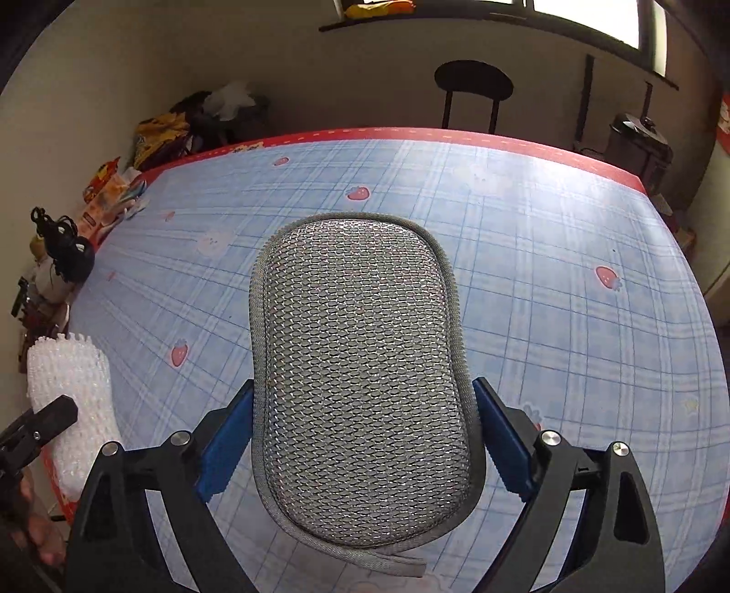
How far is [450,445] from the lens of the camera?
0.086 meters

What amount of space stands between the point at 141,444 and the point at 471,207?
1.306ft

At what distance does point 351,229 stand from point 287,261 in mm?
32

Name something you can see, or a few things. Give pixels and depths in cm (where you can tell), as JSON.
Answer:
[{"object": "gray mesh scrubber", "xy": [361, 379]}, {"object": "table", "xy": [570, 256], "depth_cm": 19.6}]

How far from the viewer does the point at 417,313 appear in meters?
0.107

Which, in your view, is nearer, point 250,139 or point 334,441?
point 334,441

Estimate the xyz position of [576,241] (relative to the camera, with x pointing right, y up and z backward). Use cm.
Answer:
(19.9, 5.8, -20.2)

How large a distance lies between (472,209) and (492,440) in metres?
0.221

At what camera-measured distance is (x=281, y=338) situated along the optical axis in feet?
0.330

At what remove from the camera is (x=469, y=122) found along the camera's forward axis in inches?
36.93

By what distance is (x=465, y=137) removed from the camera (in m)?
0.324

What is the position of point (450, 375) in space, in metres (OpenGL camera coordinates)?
(0.032, -0.026, -0.097)

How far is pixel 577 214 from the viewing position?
218mm

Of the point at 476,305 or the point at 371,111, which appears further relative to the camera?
the point at 371,111

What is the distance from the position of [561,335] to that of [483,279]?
7.5 cm

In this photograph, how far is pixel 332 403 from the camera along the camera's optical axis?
9.1 cm

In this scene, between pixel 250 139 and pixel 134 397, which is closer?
pixel 134 397

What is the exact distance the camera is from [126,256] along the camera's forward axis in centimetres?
36.8
